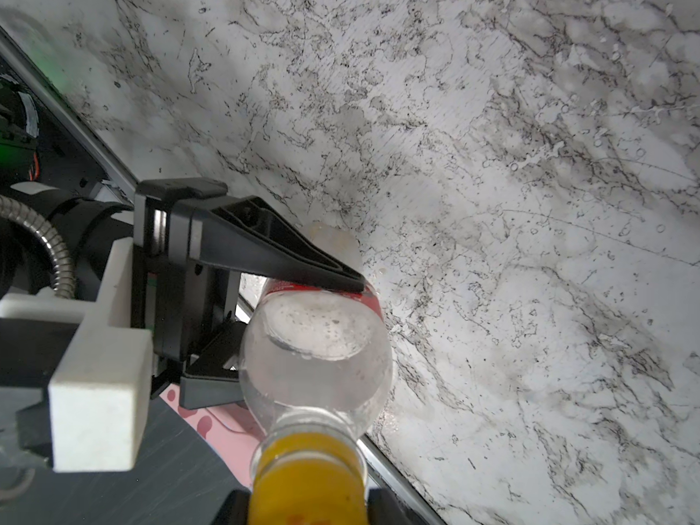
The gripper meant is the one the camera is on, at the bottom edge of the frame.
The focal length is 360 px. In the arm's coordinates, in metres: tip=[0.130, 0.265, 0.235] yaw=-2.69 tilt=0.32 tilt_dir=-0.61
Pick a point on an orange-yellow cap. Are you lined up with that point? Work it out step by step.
Orange-yellow cap: at (308, 510)
Spot straight below the gripper: (316, 515)
Offset right in the picture ≈ 0.001 m
Offset up in the picture ≈ 0.013 m
Picture right, in the arm's axes = (cos(yaw), sin(yaw)) = (cos(-2.69), sin(-2.69)) = (-0.900, -0.436)
Picture up, in the arm's axes = (-sin(yaw), cos(yaw)) = (0.436, -0.900)
Move = offset right * picture right + offset up * picture up = 0.001 * (-0.900, -0.436) + 0.013 * (0.436, -0.900) = (0.005, -0.012) m
New position = tip + move = (0.130, 0.265) + (0.005, -0.012) = (0.135, 0.253) m
Length of the move = sqrt(0.005^2 + (-0.012)^2) = 0.013 m
Lined up (within 0.02 m)? 0.013 < 0.02, so yes
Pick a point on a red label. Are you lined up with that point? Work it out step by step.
Red label: at (275, 286)
Spot straight below the gripper: (316, 515)
Offset right in the picture ≈ -0.031 m
Offset up in the picture ≈ 0.047 m
Picture right, in the arm's axes = (cos(yaw), sin(yaw)) = (cos(-2.69), sin(-2.69)) = (-0.900, -0.436)
Picture up, in the arm's axes = (-sin(yaw), cos(yaw)) = (0.436, -0.900)
Move = offset right * picture right + offset up * picture up = -0.031 * (-0.900, -0.436) + 0.047 * (0.436, -0.900) = (0.048, -0.029) m
New position = tip + move = (0.130, 0.265) + (0.048, -0.029) = (0.178, 0.236) m
Length of the move = sqrt(0.048^2 + (-0.029)^2) = 0.056 m
Lined up (within 0.02 m)? 0.056 >= 0.02, so no
